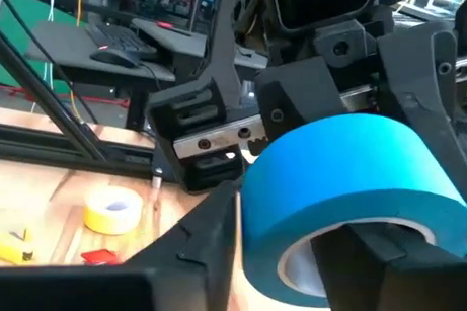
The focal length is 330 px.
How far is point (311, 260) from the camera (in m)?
0.101
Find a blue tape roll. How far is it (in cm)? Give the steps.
Location: (349, 170)
Opposite edges: (243, 242), (441, 169)
Apparent size = sqrt((441 - 243)^2 + (242 - 169)^2) = 211 px
True size ≈ 5.2 cm
Distance = focal length * true size / apparent size = 330 * 5.2 / 211 = 8.1 cm
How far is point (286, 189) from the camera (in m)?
0.080
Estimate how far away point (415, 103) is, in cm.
11.4
